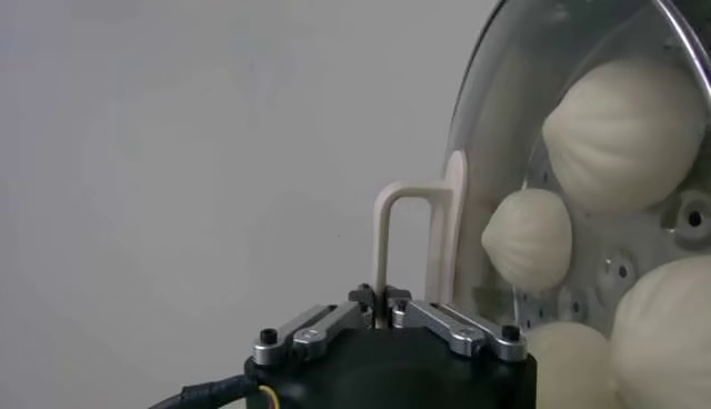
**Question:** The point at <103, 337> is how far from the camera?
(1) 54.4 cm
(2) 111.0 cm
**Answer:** 1

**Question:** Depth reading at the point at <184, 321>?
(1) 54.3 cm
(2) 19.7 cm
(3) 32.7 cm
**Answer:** 1

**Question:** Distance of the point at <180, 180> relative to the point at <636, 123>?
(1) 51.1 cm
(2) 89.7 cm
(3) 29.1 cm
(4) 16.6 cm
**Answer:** 1

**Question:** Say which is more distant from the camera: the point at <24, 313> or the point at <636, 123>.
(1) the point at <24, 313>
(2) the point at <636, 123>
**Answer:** 1

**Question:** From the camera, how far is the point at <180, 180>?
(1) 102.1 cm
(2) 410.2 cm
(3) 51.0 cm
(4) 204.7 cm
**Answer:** 3

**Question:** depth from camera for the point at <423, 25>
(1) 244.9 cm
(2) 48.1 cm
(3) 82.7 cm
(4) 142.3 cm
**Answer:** 2

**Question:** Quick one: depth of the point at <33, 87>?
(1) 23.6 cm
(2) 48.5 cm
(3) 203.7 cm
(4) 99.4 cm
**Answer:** 2

